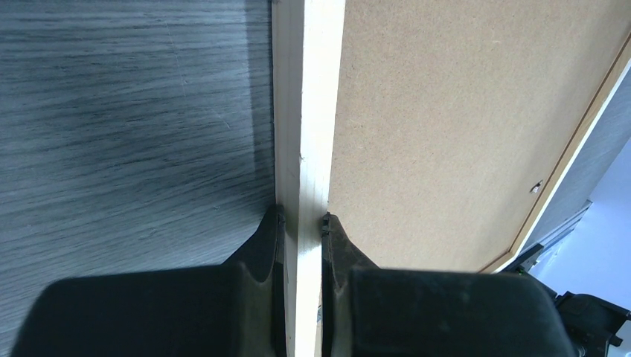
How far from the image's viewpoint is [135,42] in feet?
0.29

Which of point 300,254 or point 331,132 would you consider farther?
point 300,254

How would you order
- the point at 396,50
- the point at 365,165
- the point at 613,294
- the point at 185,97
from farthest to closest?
the point at 613,294 → the point at 365,165 → the point at 396,50 → the point at 185,97

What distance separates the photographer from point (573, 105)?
11.35 inches

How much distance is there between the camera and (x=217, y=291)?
3.5cm

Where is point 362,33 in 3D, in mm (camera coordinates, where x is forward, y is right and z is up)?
(121, 18, 55)

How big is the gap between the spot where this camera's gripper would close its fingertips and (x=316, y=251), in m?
0.02

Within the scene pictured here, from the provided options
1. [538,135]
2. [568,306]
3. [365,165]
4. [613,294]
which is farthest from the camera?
[613,294]

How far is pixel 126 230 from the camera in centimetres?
11.5

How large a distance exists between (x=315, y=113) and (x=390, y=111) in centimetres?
5.3

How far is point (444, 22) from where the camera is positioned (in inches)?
5.63

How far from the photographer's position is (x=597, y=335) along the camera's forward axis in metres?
0.40

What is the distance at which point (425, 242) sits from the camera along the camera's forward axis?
249 millimetres

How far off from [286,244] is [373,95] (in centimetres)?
7.8

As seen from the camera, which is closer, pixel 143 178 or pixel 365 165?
pixel 143 178

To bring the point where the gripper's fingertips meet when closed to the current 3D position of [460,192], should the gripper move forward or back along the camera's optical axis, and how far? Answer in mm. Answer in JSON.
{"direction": "forward", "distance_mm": 92}

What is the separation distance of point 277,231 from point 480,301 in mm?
90

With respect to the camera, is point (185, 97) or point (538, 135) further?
point (538, 135)

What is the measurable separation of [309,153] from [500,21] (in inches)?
5.15

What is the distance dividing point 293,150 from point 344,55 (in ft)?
0.13

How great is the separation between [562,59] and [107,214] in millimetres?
294

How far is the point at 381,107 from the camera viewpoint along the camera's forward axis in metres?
0.15

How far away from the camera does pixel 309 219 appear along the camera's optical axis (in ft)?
0.45

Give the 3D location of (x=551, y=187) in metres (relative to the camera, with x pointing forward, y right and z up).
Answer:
(0.357, 0.264, -0.009)

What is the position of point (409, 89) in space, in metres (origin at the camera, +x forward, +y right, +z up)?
(0.152, 0.045, 0.043)

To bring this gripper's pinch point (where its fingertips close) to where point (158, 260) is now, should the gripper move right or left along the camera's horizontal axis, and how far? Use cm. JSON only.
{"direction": "left", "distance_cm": 6.0}

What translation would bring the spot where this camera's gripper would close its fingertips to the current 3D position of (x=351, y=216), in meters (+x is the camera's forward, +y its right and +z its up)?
(0.027, 0.023, -0.002)
